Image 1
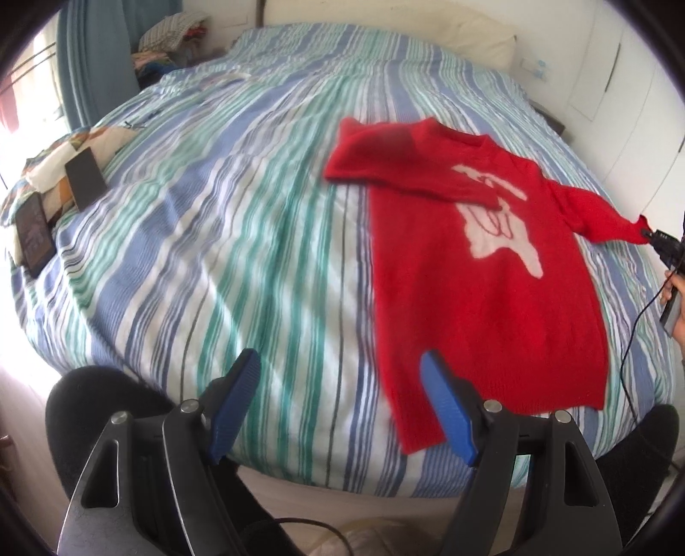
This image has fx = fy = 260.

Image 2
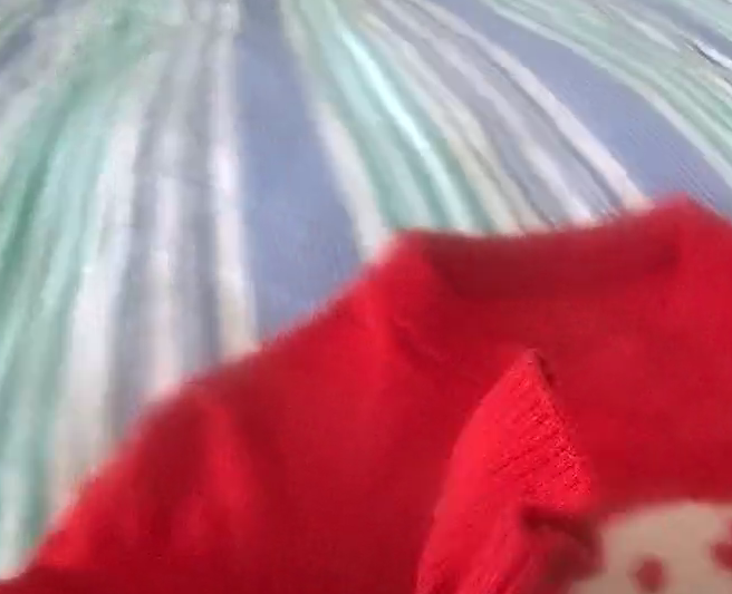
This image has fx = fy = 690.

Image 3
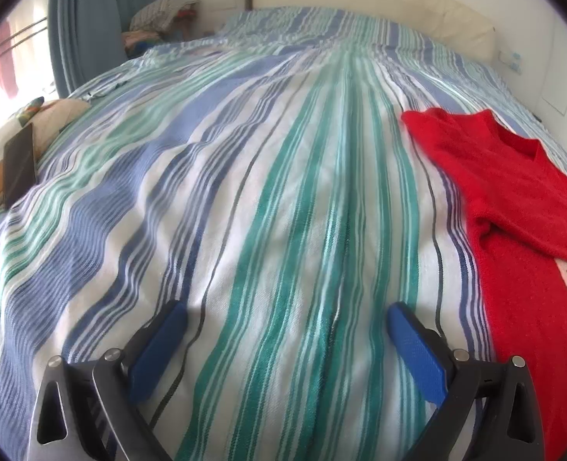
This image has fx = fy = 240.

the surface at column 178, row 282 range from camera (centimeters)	9
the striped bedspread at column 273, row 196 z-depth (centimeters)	12
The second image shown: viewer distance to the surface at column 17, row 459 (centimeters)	23
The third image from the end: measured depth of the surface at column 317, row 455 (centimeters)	16
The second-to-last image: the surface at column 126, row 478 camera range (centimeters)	20
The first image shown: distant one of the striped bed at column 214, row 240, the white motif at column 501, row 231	white motif
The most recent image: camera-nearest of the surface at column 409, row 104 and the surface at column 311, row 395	surface at column 311, row 395
